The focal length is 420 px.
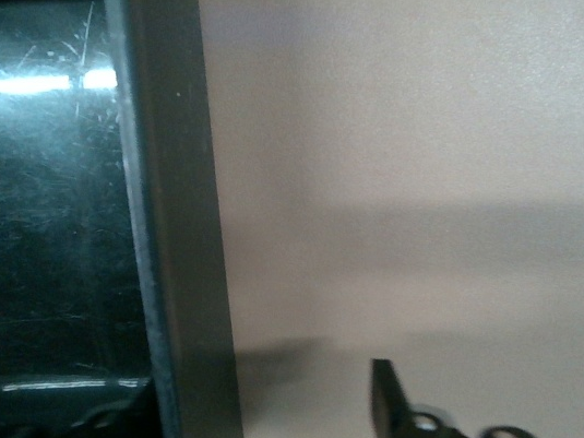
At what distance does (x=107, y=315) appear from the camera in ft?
0.62

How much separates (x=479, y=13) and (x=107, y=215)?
17.7cm

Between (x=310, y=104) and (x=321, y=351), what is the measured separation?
111 millimetres

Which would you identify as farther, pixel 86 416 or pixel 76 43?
pixel 86 416

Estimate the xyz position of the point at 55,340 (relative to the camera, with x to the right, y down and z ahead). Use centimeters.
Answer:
(-10.7, 5.5, 19.3)

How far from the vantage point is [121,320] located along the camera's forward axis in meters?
0.19

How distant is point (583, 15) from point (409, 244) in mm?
118

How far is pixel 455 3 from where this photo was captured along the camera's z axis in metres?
0.17

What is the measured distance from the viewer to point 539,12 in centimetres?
16.9

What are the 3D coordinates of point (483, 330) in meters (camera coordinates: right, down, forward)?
(0.089, 0.052, 0.191)

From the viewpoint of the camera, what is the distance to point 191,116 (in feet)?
0.45

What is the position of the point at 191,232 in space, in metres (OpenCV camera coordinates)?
(-0.029, 0.004, 0.125)

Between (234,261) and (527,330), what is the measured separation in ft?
0.46

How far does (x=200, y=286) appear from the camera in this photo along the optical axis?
13.2 cm

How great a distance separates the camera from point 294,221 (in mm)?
187

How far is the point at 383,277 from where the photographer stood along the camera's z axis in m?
0.19

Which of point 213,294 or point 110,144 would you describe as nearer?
point 213,294

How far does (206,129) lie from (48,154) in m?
0.07

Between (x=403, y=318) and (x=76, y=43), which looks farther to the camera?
(x=403, y=318)

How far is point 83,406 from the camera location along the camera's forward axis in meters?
0.19

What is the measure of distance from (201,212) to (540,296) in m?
0.15
